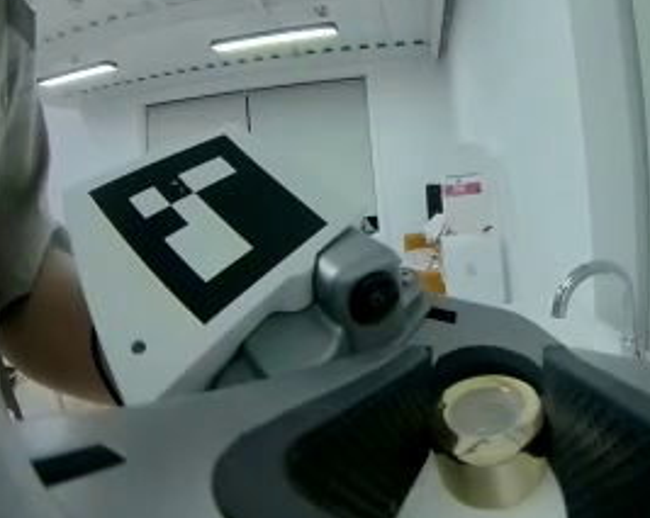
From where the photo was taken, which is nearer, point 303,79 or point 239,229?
point 239,229

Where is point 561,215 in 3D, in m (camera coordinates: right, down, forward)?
(0.618, -0.099, 0.843)

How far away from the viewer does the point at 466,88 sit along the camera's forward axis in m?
2.542

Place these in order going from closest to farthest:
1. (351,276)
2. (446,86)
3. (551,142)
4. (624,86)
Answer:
(351,276)
(624,86)
(551,142)
(446,86)

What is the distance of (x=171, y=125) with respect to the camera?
619.5 cm

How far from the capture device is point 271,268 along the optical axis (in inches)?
4.41

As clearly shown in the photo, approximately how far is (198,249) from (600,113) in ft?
2.746

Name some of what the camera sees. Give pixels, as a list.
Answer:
- gold cap (490, 431)

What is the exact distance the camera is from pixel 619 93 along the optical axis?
0.567 m

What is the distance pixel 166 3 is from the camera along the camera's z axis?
315.3cm

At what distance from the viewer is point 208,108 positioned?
5.879 meters

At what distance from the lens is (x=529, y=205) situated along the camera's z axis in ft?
3.758

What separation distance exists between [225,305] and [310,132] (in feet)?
18.165

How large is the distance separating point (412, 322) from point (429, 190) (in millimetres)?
4315

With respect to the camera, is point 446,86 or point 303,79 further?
point 303,79

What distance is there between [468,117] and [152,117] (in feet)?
18.620

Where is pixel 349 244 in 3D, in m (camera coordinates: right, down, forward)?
(0.007, -0.004, 0.118)

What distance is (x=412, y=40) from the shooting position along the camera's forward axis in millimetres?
4251
